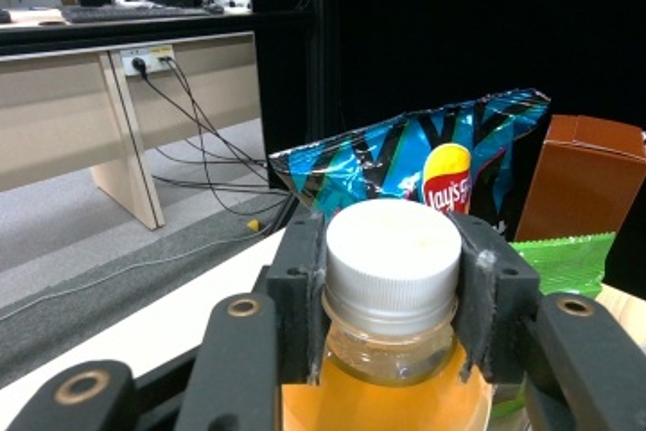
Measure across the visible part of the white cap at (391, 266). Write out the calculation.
Real span ≈ 2.6 cm
Endpoints: (328, 265), (459, 269)
Span in pixels = √((459 - 328)² + (269 - 265)²) = 131 px
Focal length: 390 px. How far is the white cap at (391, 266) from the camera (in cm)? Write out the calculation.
Distance from the camera = focal length × real span / span in pixels = 390 × 2.6 / 131 = 7.7 cm
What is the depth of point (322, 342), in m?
0.075
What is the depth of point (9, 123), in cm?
108.5
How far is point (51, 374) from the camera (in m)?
0.297
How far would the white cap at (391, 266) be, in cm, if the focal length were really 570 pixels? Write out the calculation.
Distance from the camera = focal length × real span / span in pixels = 570 × 2.6 / 131 = 11.3 cm
